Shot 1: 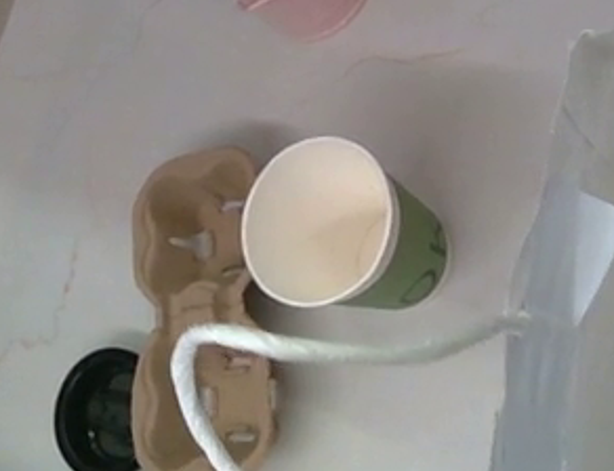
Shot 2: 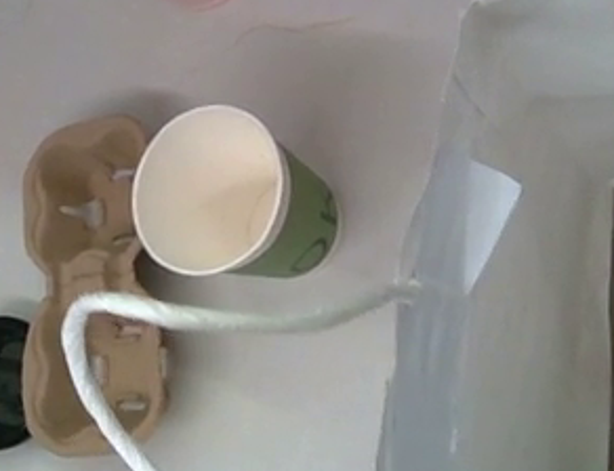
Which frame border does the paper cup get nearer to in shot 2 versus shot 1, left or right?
left
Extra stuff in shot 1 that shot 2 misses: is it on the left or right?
left
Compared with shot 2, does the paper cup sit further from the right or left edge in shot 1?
left
